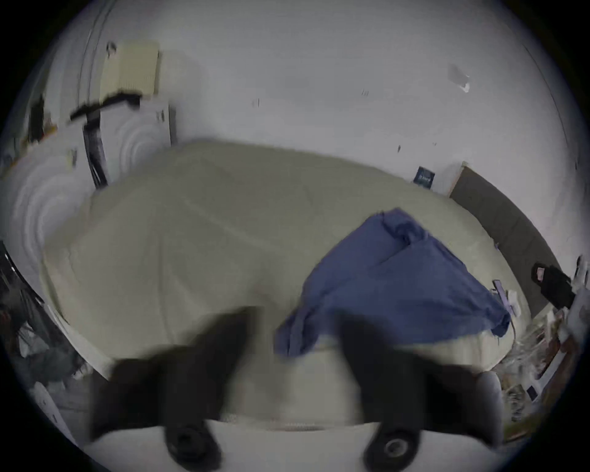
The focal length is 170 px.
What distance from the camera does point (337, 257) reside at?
310 millimetres

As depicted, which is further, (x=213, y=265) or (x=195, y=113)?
(x=195, y=113)

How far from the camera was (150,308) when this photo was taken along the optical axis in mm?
178

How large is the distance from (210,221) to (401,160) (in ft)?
4.101

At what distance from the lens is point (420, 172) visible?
1.031m

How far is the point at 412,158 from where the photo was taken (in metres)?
0.979

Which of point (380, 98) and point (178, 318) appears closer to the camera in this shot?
point (178, 318)

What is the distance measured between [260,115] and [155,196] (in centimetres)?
87.5

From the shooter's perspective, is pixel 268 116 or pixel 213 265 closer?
pixel 213 265

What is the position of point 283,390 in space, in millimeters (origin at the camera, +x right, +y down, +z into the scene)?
(-14, 181, 153)

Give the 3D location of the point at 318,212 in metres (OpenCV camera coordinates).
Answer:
(0.055, -0.059, 0.409)

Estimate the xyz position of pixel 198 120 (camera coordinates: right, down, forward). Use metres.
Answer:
(-0.677, -0.808, 0.915)

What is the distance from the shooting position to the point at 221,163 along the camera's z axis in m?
0.534

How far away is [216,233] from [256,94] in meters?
1.006

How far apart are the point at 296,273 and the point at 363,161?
1069 millimetres

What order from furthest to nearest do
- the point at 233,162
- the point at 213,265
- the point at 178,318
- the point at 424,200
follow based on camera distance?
the point at 424,200, the point at 233,162, the point at 213,265, the point at 178,318

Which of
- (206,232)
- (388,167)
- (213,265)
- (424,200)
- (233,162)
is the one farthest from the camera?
(388,167)

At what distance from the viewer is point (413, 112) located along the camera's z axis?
0.767 meters

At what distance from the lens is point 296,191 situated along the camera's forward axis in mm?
464

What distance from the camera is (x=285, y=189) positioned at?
46.1 centimetres

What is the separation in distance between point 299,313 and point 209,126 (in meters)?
1.273

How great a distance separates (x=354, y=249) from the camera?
0.336m

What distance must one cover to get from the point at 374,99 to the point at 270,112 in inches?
25.54
